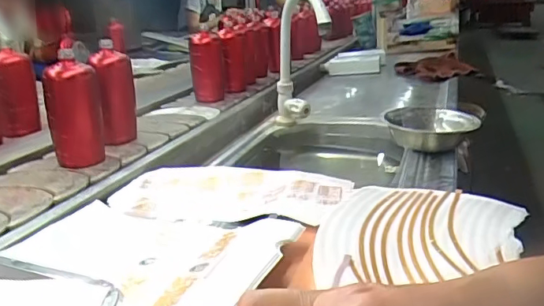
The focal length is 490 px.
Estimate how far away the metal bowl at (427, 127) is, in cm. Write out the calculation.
Edge pixels: (384, 121), (482, 121)
Actual span ≈ 17.1 cm
Span in pixels = 482 - 384 = 98 px
Distance from the camera = focal length × actual span / span in pixels = 490 × 17.1 / 98 = 85.5 cm
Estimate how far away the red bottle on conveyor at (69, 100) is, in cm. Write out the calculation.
Edge pixels: (64, 48), (80, 168)
Actual span ≈ 20.9 cm
Span in pixels = √((80 - 64)² + (168 - 48)²) = 121 px
Distance from the camera = focal length × actual span / span in pixels = 490 × 20.9 / 121 = 84.6 cm
